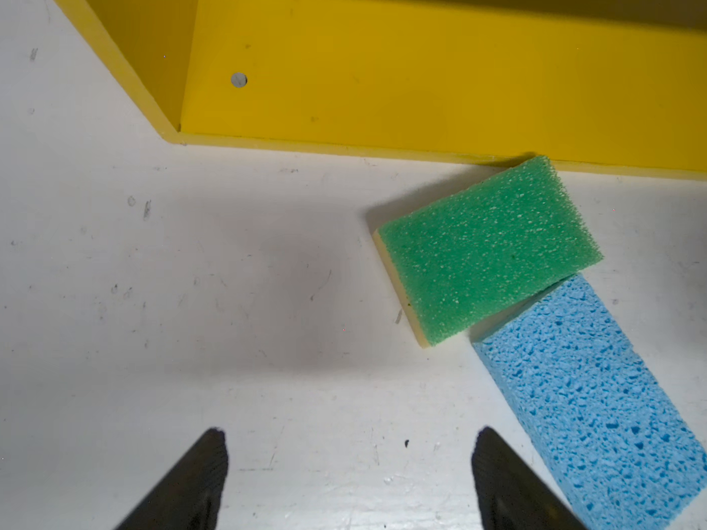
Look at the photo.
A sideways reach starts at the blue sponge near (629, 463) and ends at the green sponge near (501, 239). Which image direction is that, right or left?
left
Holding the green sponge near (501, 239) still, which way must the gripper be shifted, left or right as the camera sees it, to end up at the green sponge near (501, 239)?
right
